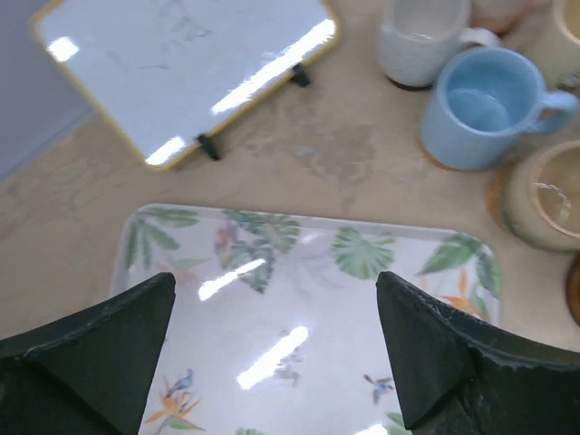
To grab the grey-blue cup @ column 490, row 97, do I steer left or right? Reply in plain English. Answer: Right, as far as I can tell.
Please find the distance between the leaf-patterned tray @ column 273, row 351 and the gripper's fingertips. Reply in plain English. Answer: 28.3 cm from the fingertips.
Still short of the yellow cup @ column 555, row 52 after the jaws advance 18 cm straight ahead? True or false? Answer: True
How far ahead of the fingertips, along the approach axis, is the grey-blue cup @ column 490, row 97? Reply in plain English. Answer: Looks like 28.3 cm.
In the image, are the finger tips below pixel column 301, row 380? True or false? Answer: False.
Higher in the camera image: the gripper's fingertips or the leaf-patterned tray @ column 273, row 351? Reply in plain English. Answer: In the camera image, the gripper's fingertips appear higher than the leaf-patterned tray @ column 273, row 351.
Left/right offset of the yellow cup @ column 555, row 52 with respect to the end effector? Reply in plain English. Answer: Estimate: 25.8 cm right.
